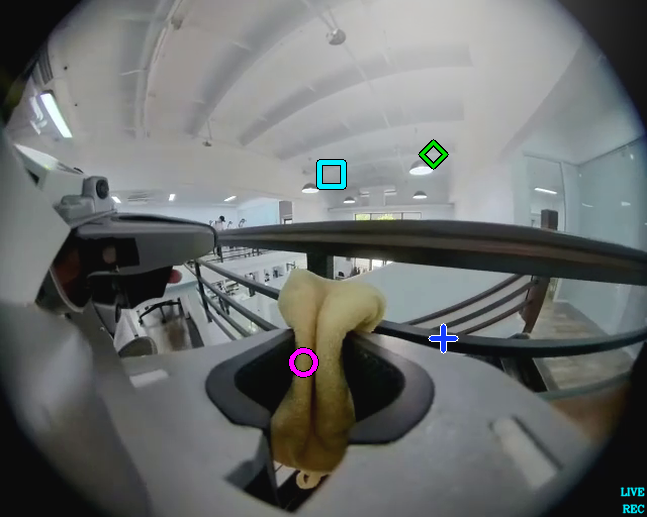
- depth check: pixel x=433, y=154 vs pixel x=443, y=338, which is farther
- pixel x=433, y=154
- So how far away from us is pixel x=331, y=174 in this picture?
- 579 centimeters
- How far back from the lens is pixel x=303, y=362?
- 10 centimeters
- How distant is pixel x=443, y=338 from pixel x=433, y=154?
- 544 centimeters
